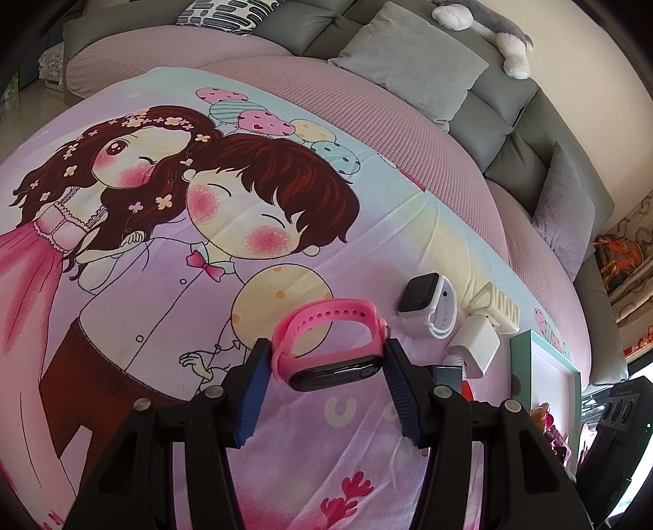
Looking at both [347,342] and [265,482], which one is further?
[347,342]

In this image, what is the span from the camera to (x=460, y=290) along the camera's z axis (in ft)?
0.762

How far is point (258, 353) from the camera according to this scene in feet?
0.320

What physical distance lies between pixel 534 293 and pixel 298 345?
55.0 centimetres

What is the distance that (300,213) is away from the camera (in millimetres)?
184

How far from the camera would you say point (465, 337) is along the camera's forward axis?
18.1 centimetres

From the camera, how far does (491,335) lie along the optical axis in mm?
182

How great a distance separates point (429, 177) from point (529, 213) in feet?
2.233

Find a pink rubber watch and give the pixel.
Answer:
(326,347)

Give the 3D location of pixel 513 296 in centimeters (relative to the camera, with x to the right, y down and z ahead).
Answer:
(27.7, 2.3, 29.3)

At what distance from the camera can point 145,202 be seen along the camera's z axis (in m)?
0.135

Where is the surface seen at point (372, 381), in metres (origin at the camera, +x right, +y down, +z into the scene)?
(0.031, 0.065, 0.151)

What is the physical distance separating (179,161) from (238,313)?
0.428 ft

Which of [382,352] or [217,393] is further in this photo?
[382,352]

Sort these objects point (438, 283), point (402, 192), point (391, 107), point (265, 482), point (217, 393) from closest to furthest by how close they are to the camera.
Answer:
1. point (217, 393)
2. point (265, 482)
3. point (438, 283)
4. point (402, 192)
5. point (391, 107)

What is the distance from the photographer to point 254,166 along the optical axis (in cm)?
18.5

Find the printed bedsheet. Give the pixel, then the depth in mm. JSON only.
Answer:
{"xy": [163, 285], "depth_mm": 122}

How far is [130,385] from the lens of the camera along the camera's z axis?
3.54 inches

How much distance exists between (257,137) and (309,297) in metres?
0.162
